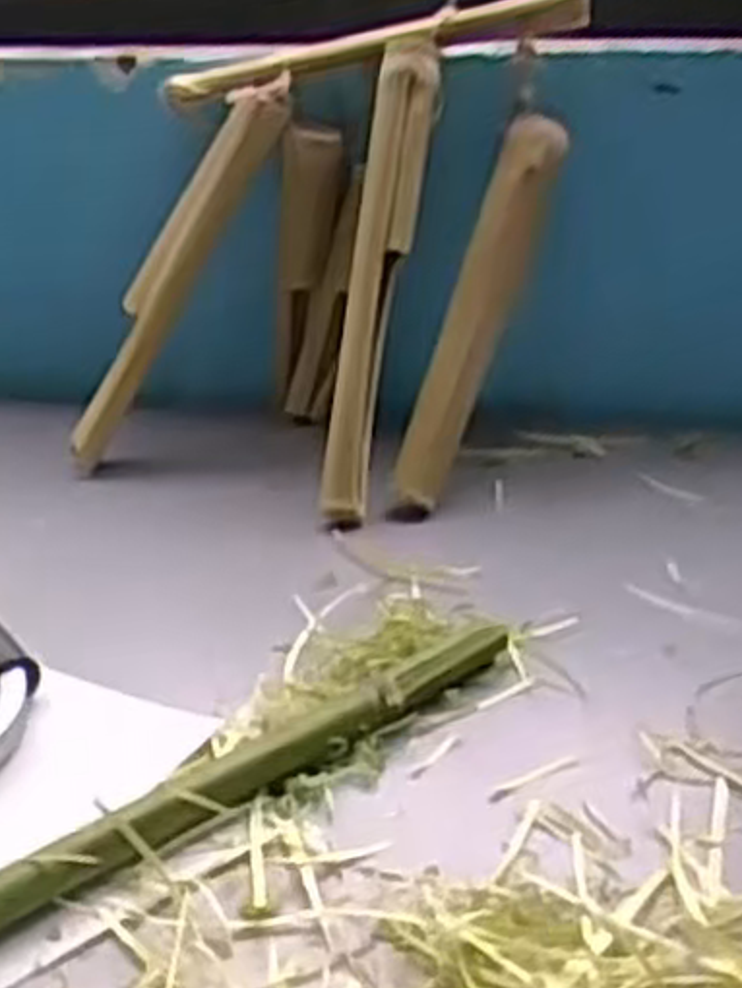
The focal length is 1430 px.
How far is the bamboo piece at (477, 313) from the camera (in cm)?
80.1
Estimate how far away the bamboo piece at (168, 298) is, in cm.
82.8
